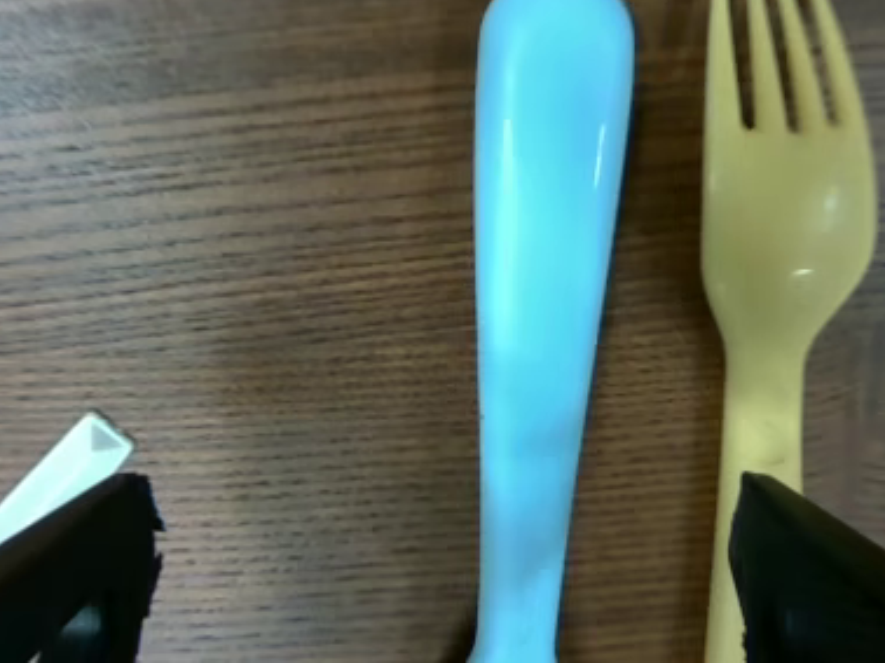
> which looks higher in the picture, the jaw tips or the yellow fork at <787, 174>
the yellow fork at <787, 174>
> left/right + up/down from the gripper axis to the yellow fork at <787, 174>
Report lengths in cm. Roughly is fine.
right: 5 centimetres, up: 3 centimetres
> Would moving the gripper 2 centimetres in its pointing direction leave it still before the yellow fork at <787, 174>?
yes
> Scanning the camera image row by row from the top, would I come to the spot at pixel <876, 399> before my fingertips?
yes
